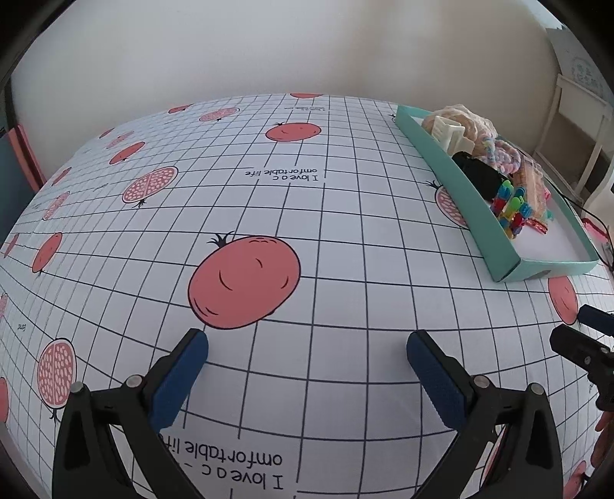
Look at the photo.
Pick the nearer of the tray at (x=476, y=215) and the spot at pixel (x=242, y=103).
tray at (x=476, y=215)
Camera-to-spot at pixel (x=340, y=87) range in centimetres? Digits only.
41.1
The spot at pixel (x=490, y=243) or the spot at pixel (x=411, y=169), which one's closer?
spot at pixel (x=490, y=243)
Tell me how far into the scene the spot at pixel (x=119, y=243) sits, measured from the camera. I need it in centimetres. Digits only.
15.6
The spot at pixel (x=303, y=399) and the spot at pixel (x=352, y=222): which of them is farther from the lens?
spot at pixel (x=352, y=222)
